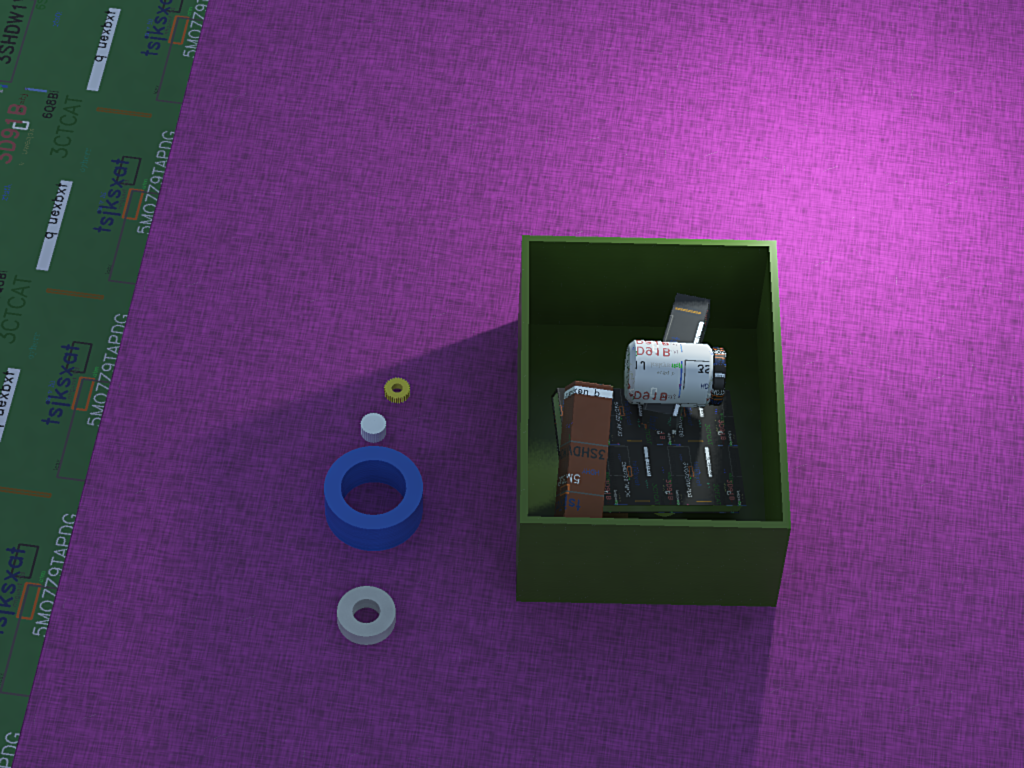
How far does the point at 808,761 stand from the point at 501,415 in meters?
0.574

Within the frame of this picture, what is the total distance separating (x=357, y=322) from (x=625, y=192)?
39.2 centimetres

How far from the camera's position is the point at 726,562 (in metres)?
3.508

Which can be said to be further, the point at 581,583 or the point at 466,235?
the point at 466,235

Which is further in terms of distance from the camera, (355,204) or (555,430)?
(355,204)

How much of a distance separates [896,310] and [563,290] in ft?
1.381

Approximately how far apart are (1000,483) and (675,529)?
0.467m

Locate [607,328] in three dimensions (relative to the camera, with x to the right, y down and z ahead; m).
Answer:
(0.116, -0.068, 3.802)

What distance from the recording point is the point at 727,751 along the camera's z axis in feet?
11.413

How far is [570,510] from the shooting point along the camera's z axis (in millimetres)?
3502

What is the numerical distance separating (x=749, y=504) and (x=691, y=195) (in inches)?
18.32

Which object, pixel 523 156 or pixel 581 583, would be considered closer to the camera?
pixel 581 583

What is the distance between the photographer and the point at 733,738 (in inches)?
137.33

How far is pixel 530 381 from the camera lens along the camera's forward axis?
375.4 centimetres

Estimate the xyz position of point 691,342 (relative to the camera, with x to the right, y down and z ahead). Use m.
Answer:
(0.210, -0.049, 3.643)

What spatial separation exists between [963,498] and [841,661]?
0.896ft

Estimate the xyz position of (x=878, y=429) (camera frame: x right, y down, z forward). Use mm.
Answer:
(439, 54, 3732)

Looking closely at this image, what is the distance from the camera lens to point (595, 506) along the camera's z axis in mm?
3511

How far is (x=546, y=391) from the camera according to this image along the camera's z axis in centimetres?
374.7

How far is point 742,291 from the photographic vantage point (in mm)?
3745

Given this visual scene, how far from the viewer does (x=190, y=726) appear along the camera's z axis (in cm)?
347.8
